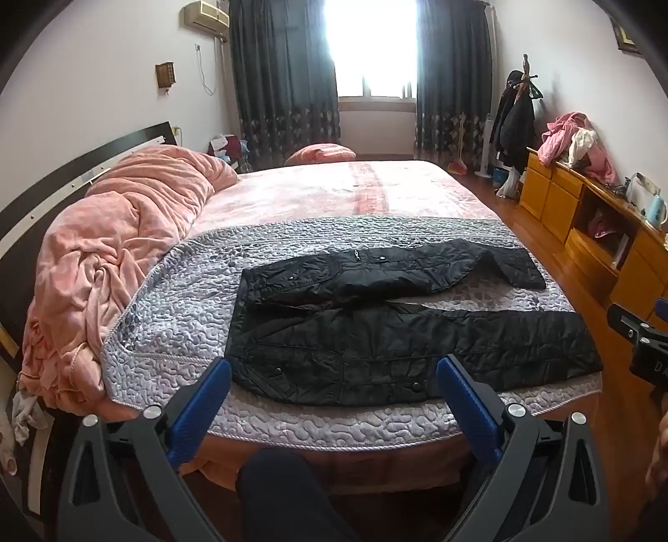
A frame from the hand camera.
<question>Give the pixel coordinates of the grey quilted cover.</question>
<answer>[175, 312]</answer>
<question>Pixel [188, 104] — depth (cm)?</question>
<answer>around 171.0 cm</answer>
